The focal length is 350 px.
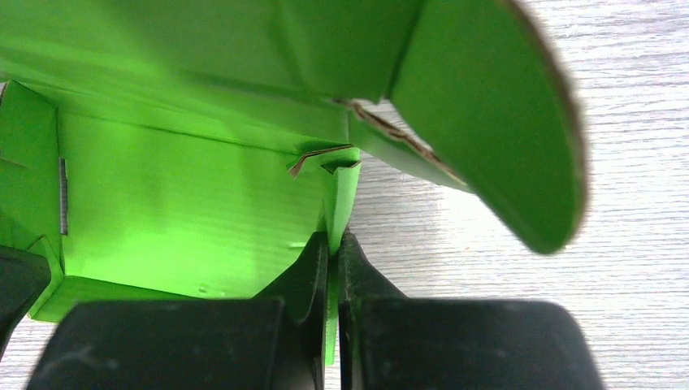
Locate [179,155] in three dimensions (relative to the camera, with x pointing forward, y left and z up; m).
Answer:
(0.152, 0.070, 0.019)

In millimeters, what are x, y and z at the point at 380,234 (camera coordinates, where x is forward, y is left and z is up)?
(151, -17, -15)

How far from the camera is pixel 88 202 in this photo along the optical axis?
15.8cm

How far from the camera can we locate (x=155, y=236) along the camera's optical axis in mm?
161

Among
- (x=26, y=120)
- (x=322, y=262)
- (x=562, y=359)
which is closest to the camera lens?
(x=562, y=359)

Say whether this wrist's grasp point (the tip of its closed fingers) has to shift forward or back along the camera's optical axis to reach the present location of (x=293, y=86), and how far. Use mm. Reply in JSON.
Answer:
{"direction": "back", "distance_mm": 25}

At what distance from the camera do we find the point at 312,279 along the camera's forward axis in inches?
3.75

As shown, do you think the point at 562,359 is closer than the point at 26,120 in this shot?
Yes

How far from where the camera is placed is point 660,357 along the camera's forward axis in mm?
160

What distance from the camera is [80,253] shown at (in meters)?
0.162

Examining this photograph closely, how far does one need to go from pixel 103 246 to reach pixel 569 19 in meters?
0.216

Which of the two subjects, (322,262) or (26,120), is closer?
(322,262)

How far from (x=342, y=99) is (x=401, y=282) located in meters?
0.083

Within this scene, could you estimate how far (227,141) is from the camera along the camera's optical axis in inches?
5.94

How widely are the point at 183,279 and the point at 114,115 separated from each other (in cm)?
7.9

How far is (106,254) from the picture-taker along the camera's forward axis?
0.163 metres

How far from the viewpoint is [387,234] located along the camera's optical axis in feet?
0.496

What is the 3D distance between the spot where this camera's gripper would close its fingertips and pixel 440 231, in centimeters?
4.6

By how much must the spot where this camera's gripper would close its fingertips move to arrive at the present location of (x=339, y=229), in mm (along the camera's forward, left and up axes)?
(-8, -3, 6)

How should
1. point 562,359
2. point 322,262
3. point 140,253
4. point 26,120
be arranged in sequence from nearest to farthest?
point 562,359 < point 322,262 < point 26,120 < point 140,253

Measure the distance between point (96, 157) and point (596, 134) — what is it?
0.209 metres

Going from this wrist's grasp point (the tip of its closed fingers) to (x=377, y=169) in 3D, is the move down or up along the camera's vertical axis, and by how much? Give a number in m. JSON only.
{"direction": "up", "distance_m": 0.030}

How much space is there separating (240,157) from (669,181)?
0.577ft

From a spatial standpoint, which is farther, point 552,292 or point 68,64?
point 552,292

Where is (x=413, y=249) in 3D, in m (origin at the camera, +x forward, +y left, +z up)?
(0.152, -0.032, -0.022)

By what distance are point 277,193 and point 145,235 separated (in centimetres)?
6.6

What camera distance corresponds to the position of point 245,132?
14.5 centimetres
